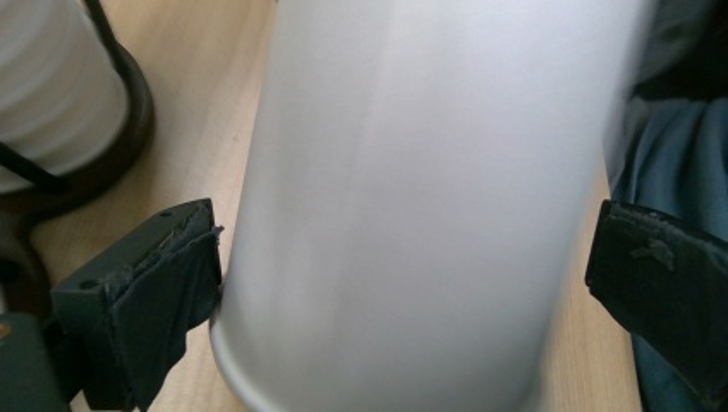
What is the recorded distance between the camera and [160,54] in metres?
0.204

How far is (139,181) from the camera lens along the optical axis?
0.176m

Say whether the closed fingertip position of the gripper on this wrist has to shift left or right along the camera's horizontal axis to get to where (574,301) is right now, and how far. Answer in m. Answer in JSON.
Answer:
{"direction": "right", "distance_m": 0.100}

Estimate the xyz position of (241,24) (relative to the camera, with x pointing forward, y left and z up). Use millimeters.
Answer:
(222, 73, 108)

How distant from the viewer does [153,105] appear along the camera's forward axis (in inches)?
7.48

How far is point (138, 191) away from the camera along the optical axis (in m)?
0.174

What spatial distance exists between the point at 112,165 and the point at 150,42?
83mm

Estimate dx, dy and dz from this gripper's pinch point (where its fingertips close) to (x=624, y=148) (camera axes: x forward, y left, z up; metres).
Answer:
(0.139, -0.166, 0.041)

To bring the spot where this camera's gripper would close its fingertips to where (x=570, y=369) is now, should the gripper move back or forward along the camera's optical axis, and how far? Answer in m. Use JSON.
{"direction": "forward", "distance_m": 0.069}

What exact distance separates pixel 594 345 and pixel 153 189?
0.756ft

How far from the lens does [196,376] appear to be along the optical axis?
151 millimetres

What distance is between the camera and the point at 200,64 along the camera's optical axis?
8.11 inches

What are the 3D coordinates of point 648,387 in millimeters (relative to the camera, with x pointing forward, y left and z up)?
(186, -143, -91)

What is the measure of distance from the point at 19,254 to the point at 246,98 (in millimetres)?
121

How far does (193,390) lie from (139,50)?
17.7cm

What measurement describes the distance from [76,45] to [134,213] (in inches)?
2.81

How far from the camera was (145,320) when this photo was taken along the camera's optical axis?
64 millimetres

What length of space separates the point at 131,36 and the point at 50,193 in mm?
101

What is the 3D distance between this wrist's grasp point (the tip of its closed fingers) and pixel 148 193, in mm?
128

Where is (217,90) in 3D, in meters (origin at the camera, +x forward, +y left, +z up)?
(0.202, 0.080, 0.063)

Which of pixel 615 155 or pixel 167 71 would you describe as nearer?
pixel 167 71

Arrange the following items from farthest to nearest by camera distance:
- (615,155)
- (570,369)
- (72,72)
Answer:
1. (615,155)
2. (570,369)
3. (72,72)

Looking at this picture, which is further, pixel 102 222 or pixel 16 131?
pixel 102 222

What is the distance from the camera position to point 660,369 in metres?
0.189

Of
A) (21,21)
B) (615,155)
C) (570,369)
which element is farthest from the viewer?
(615,155)

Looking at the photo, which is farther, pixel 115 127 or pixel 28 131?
pixel 115 127

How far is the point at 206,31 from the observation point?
21.5cm
